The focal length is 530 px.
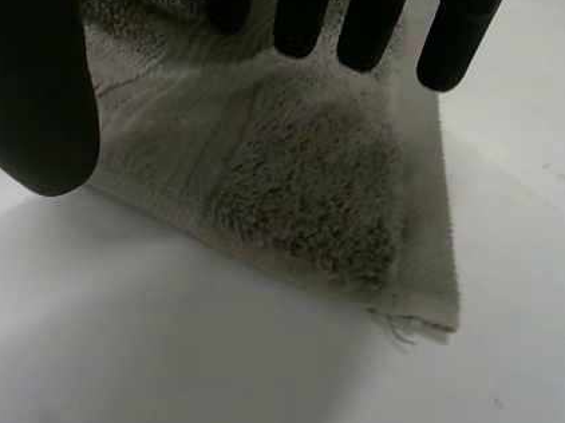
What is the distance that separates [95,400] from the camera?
23.0 cm

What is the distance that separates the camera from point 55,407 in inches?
8.82

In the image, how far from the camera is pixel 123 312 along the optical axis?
25.3cm

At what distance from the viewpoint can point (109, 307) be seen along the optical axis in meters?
0.25

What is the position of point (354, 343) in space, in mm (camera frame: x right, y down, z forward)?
(35, 66, 274)

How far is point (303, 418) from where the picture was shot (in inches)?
9.78

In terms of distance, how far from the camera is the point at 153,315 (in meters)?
0.26

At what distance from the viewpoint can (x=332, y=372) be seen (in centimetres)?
26.3

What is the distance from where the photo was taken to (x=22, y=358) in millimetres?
231

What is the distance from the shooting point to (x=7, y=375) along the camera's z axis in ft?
0.74

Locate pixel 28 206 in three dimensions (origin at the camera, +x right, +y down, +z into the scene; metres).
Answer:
(-0.136, -0.002, 0.270)
